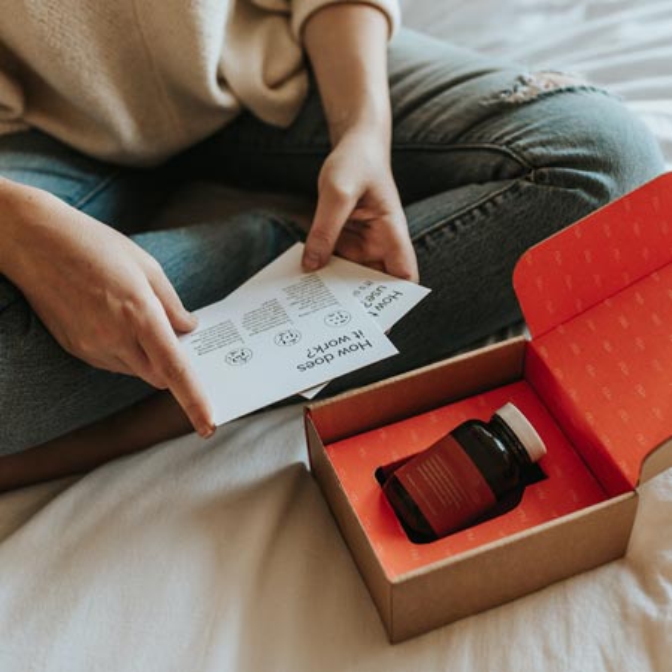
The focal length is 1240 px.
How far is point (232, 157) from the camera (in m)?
1.084
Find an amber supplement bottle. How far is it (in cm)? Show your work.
Pixel: (463, 474)
Endpoints: (399, 517), (533, 427)
Size in pixels = √((533 − 399)² + (517 − 427)²) = 161 px
Actual size ≈ 10.4 cm
Distance = focal length × actual size / size in pixels = 1240 × 10.4 / 161 = 80.1 cm
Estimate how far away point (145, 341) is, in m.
0.817
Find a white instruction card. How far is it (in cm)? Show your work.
Pixel: (280, 338)
Endpoints: (193, 368), (362, 306)
Size in pixels = √((362 − 193)² + (368 − 306)²) = 180 px
Actual size ≈ 12.7 cm
Distance = focal length × actual size / size in pixels = 1240 × 12.7 / 180 = 87.5 cm
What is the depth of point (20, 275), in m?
0.851
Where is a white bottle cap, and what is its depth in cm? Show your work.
Pixel: (523, 430)
Endpoints: (504, 406), (542, 456)
Size in pixels = √((542 − 504)² + (456 − 406)²) = 63 px
Actual size ≈ 4.1 cm
Distance = focal length × actual size / size in pixels = 1240 × 4.1 / 63 = 80.7 cm
